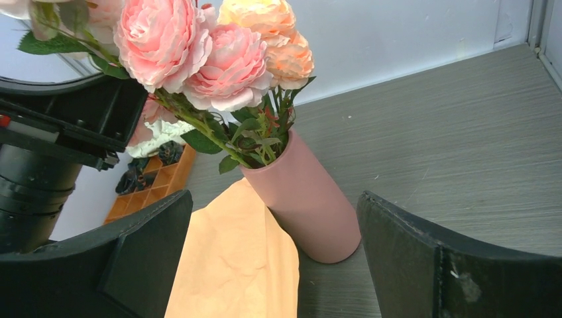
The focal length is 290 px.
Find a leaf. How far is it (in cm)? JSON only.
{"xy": [201, 144], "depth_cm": 32.1}
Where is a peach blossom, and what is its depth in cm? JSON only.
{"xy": [227, 86], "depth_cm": 21.7}
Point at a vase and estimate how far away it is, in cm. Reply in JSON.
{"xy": [295, 187], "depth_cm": 37.7}
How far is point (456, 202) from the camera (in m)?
0.49
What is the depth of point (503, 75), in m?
0.60
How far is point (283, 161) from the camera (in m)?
0.35
